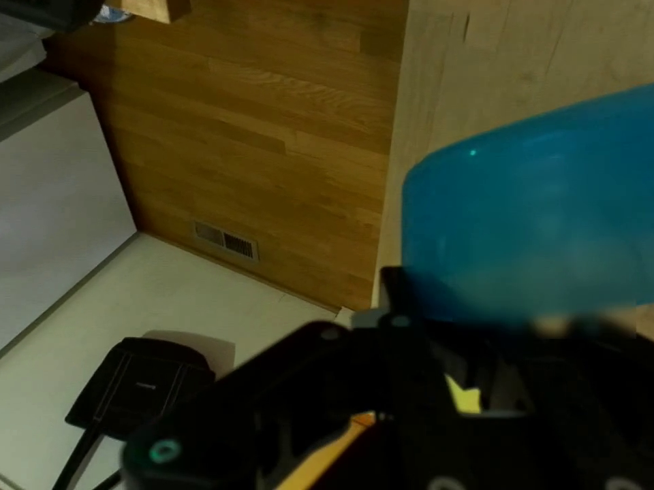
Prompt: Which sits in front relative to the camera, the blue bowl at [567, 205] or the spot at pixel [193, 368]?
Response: The blue bowl at [567, 205]

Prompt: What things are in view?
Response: Blue container, black gripper, wooden floor, vent, black bag-like object with straps, pale wooden surface

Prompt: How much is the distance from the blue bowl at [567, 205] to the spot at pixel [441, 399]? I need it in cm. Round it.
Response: Approx. 5 centimeters

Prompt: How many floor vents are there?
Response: There is one floor vent.

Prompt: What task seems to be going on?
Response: Holding or moving a blue container

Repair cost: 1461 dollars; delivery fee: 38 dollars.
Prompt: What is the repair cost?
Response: The repair cost is 1461 dollars.

